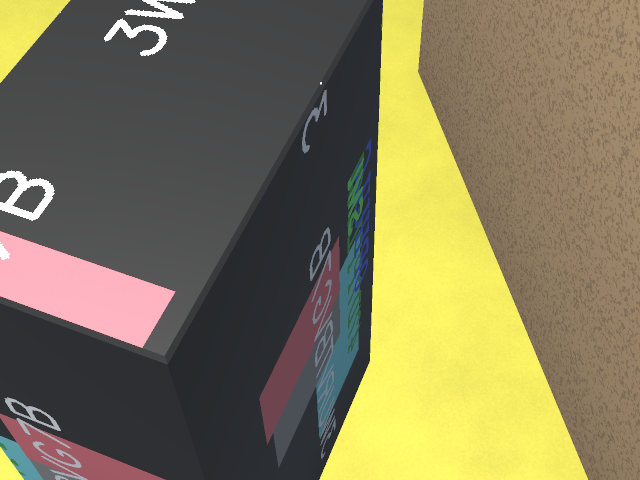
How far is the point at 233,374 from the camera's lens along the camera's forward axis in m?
0.176

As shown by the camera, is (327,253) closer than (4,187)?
No

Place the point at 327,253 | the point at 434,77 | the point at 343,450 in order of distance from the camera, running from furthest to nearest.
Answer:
1. the point at 434,77
2. the point at 343,450
3. the point at 327,253

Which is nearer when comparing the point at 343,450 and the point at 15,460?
the point at 15,460

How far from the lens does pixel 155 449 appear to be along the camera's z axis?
176 mm

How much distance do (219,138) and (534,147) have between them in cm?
14.4

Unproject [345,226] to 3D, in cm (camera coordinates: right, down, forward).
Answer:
(0.6, -0.3, 22.6)

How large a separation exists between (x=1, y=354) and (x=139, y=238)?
0.120 feet

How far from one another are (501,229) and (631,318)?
0.317 ft

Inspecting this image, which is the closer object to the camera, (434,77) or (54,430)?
(54,430)

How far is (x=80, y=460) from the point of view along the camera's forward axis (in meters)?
0.202

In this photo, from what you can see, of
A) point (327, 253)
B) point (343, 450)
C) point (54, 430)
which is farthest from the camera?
point (343, 450)

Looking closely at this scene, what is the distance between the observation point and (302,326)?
0.707 ft

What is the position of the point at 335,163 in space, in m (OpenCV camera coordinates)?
(0.003, -0.016, 0.200)

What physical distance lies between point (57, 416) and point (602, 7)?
0.153 m

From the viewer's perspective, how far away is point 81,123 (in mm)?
170

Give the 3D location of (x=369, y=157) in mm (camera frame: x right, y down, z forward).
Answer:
(12, -20, 228)

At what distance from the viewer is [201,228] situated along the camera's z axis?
15.6 cm

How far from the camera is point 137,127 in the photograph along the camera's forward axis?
17.0 centimetres

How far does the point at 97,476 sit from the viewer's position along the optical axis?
0.206m

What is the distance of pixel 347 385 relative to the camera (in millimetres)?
295

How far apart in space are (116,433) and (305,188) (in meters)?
0.059

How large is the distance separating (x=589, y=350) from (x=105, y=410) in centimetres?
15.6
